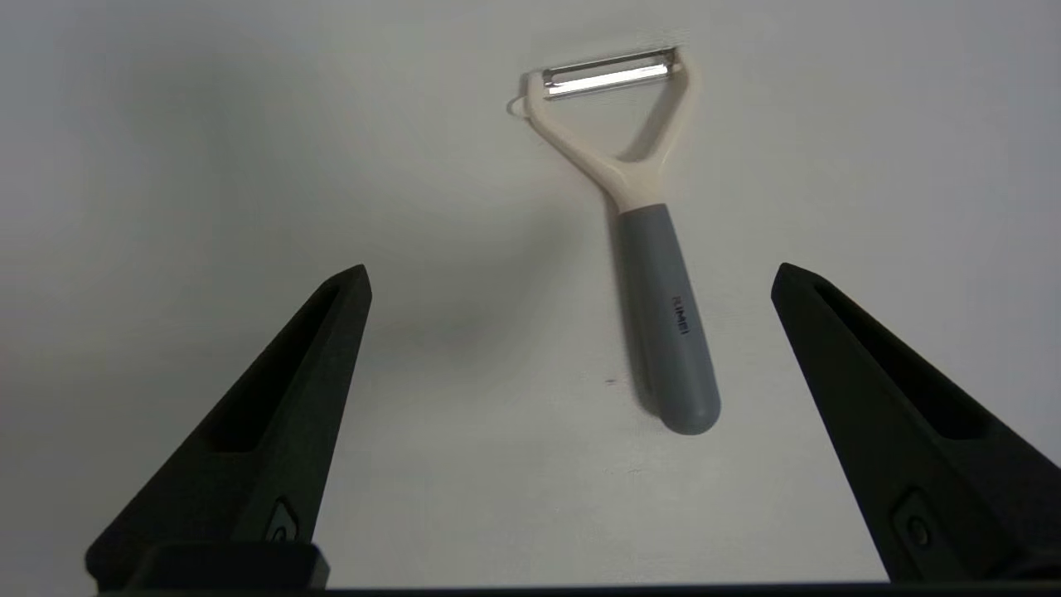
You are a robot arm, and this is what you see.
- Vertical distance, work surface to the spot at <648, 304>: 1.5 cm.
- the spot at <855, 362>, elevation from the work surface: 11.7 cm.
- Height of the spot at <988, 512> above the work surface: 14.3 cm.
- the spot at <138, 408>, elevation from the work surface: 0.0 cm.
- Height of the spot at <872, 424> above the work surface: 12.1 cm.
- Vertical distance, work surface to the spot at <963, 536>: 13.9 cm.
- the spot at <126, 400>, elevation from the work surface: 0.0 cm.
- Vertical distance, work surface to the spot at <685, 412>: 2.0 cm.
